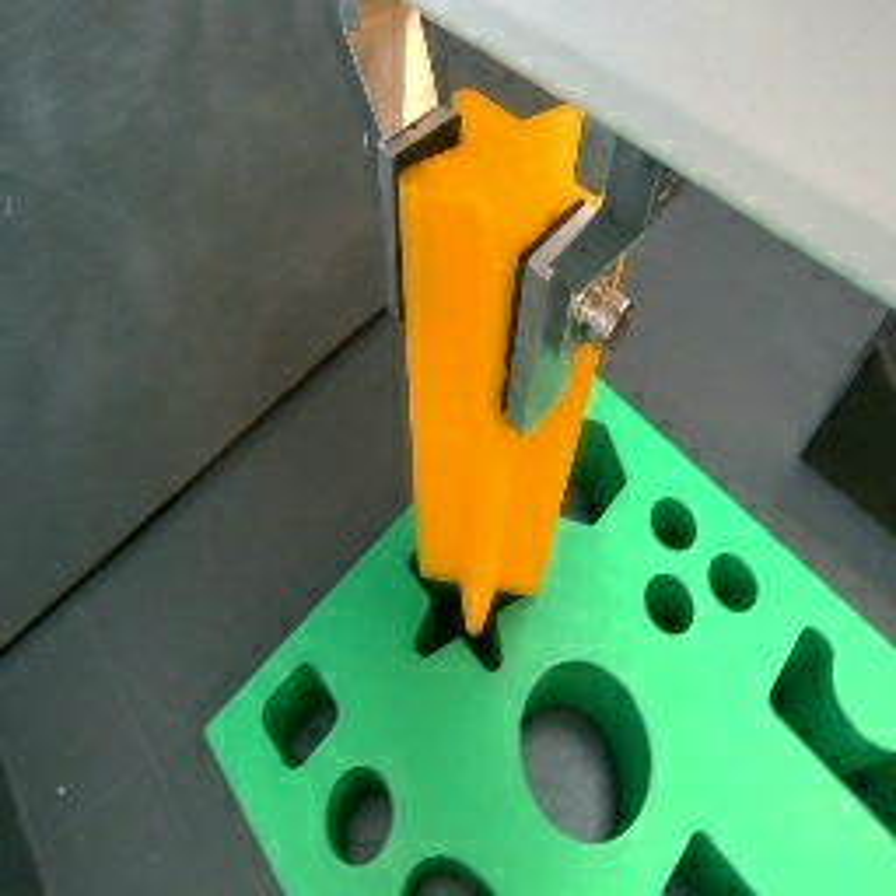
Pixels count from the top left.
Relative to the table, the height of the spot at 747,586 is 4 cm.
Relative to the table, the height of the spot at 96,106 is 13 cm.
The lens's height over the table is 29 cm.
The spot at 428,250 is 20 cm above the table.
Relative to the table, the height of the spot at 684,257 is 0 cm.
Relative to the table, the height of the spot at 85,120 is 12 cm.
